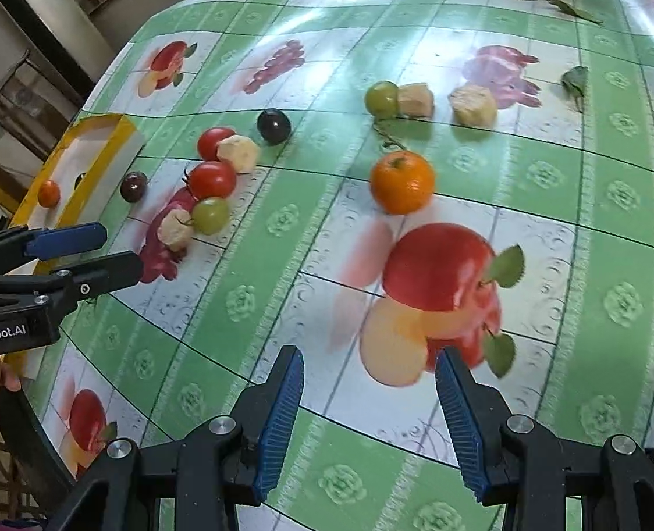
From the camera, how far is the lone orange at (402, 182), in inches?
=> About 7.0 inches from the camera.
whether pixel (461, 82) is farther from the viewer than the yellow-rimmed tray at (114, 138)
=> no
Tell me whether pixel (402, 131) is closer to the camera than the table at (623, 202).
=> no
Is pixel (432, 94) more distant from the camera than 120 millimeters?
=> yes
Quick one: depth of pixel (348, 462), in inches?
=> Roughly 6.1 inches.
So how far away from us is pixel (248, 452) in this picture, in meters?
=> Maybe 0.071 meters.
